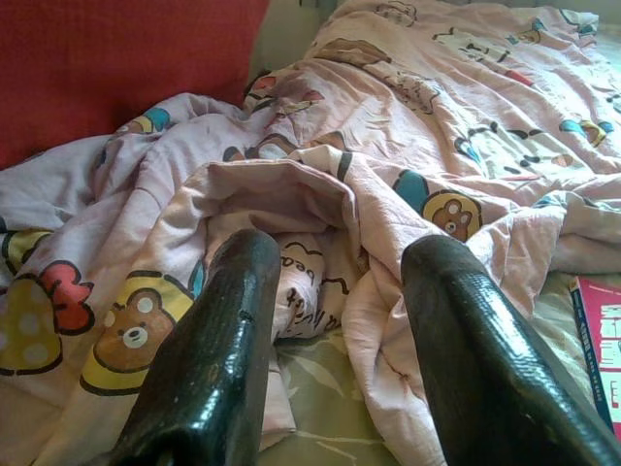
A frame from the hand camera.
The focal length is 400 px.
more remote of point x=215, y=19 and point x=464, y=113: point x=464, y=113
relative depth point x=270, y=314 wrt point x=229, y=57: -55.4 centimeters
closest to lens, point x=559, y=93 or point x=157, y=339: point x=157, y=339
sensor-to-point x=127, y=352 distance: 23.9 centimeters
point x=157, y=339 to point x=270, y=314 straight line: 18.8 centimeters
